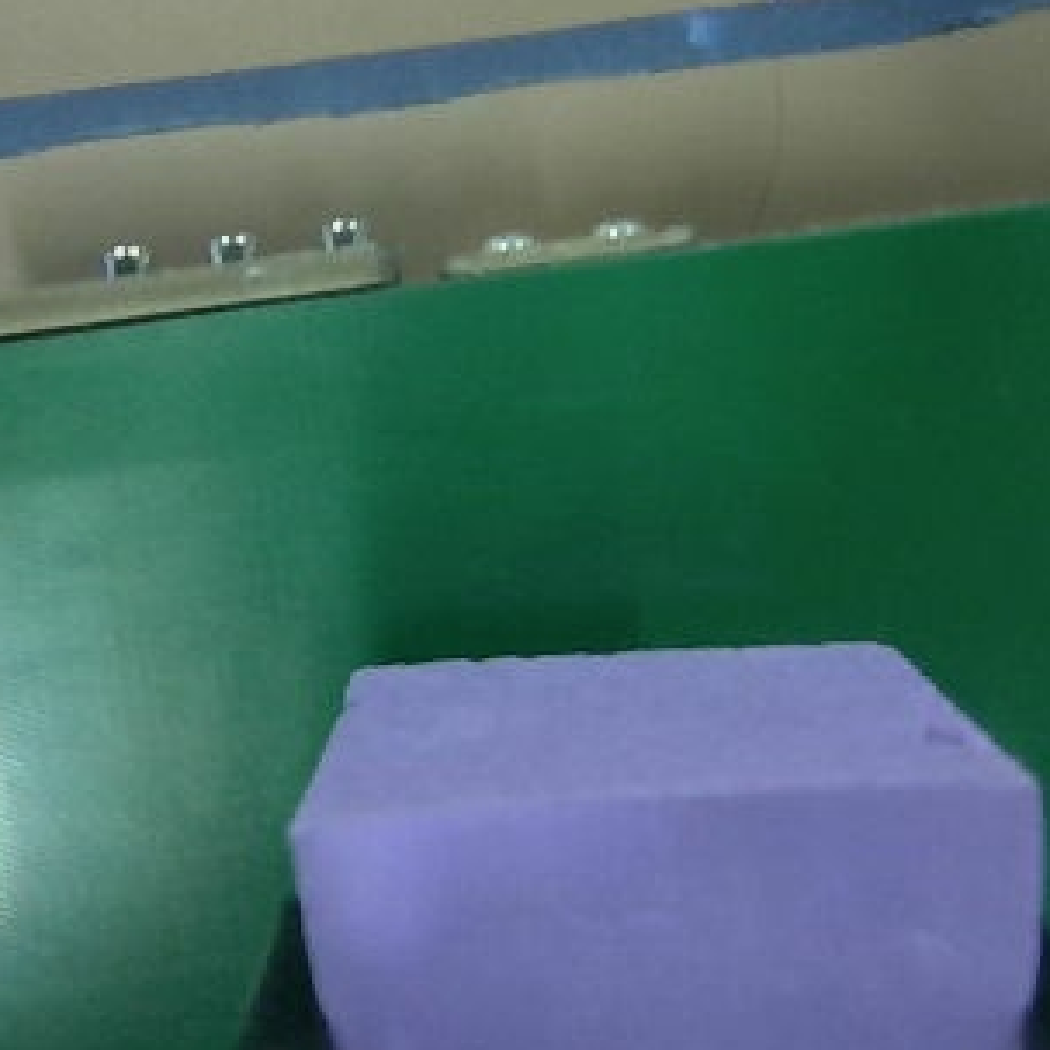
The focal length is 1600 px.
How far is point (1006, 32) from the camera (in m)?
0.28
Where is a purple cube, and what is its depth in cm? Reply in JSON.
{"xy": [674, 923], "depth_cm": 13.5}
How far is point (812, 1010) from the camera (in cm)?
13.5
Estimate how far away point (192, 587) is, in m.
0.20
